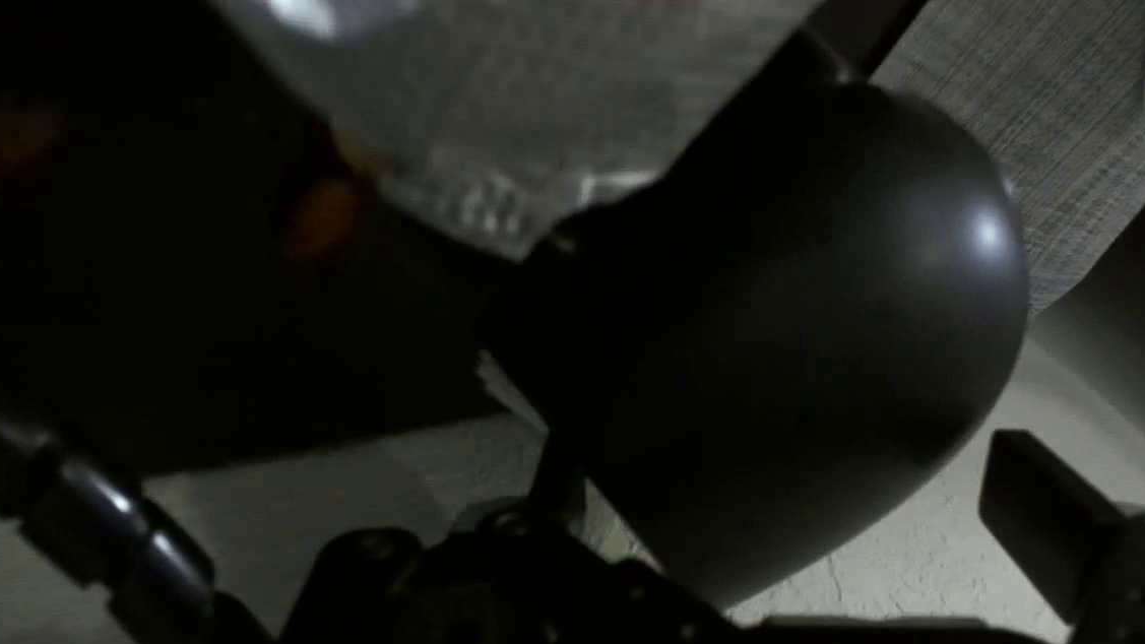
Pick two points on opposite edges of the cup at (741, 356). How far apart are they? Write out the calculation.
Actual size ≈ 9.4 cm
Endpoints: (577, 469), (1001, 178)
Size in pixels = √((1001 - 577)² + (469 - 178)²) = 514 px
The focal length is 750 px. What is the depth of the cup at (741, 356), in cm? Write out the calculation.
Distance = focal length · actual size / size in pixels = 750 · 9.4 / 514 = 13.7 cm
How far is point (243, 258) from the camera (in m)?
0.150
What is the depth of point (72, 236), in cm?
12.9
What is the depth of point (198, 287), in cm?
15.0
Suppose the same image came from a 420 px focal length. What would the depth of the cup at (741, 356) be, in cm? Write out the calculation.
Distance = focal length · actual size / size in pixels = 420 · 9.4 / 514 = 7.7 cm
